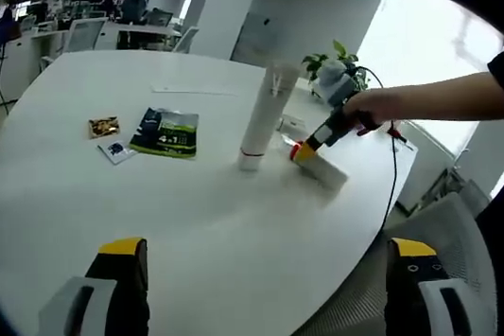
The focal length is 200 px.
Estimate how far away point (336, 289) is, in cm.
20.1
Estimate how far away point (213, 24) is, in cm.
241.1
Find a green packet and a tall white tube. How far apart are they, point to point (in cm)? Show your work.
Green packet: at (166, 132), depth ≈ 33.2 cm
Tall white tube: at (280, 79), depth ≈ 26.3 cm
Gap across the image ≈ 21.3 cm
Depth gap = 33.2 - 26.3 = 6.9 cm
Distance = √(gap across the image² + depth gap²) = √(21.3² + 6.9²) = 22.4 cm
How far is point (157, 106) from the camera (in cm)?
39.7
